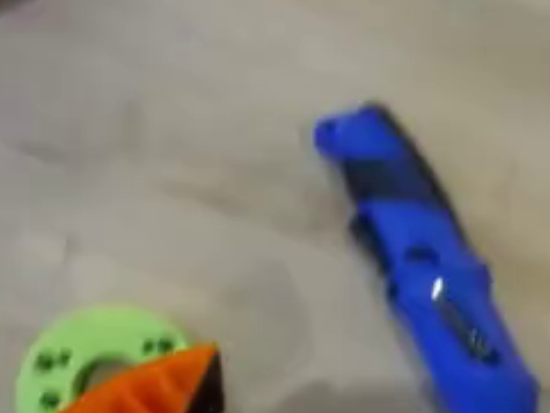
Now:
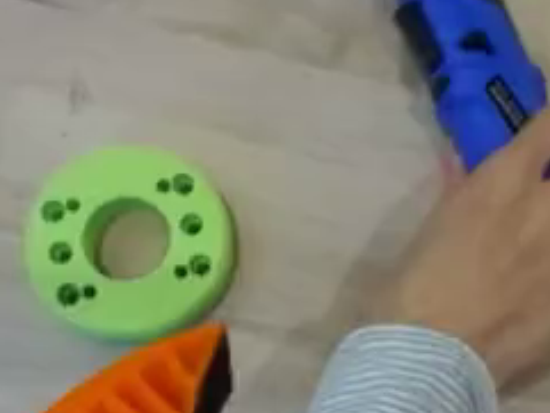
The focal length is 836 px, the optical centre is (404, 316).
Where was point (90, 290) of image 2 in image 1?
out of view
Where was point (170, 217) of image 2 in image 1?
out of view
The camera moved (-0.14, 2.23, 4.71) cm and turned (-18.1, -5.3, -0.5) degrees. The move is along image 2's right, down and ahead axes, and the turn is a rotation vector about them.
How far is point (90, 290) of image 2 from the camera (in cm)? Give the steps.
Same point in image 1: out of view, so can't triangulate
Depth by eye ≈ 37.9 cm
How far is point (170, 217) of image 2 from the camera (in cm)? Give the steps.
Same point in image 1: out of view, so can't triangulate
Depth by eye ≈ 37.4 cm
